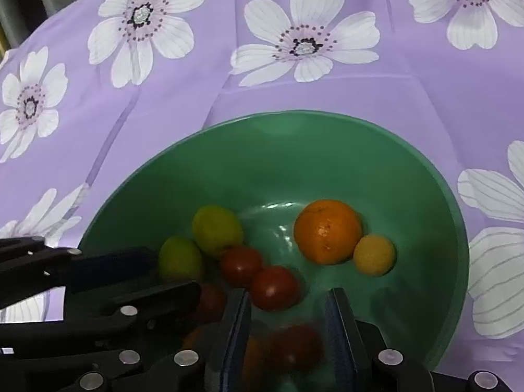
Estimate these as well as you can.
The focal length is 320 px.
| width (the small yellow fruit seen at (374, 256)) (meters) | 0.025 |
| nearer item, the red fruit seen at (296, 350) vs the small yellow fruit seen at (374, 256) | red fruit |
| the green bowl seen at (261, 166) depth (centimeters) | 23.1 |
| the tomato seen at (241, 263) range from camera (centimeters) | 20.1 |
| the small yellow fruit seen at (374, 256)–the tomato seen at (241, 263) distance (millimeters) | 83 |
